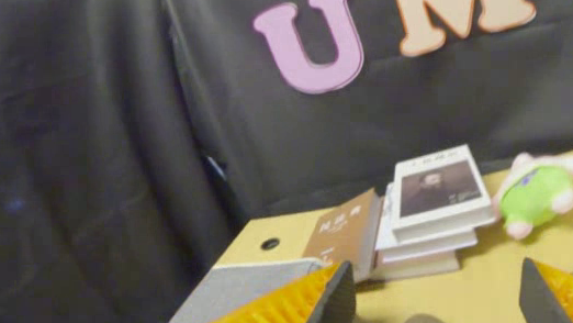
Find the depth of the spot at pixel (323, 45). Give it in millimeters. 982
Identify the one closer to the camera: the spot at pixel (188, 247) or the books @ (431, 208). books @ (431, 208)
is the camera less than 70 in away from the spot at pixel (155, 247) Yes
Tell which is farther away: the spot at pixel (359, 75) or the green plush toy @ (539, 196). spot at pixel (359, 75)
